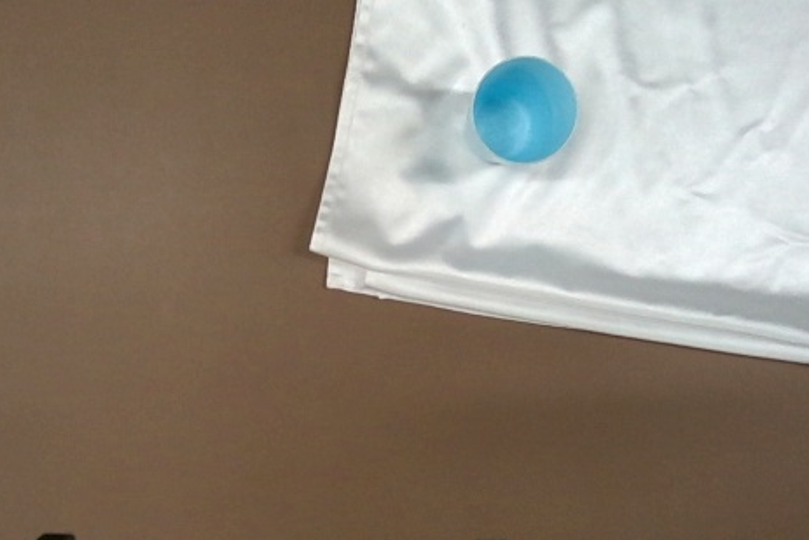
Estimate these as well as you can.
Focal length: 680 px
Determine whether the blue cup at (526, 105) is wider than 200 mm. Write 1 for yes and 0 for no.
0
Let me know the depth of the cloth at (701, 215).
565 mm
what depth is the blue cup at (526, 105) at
525 mm
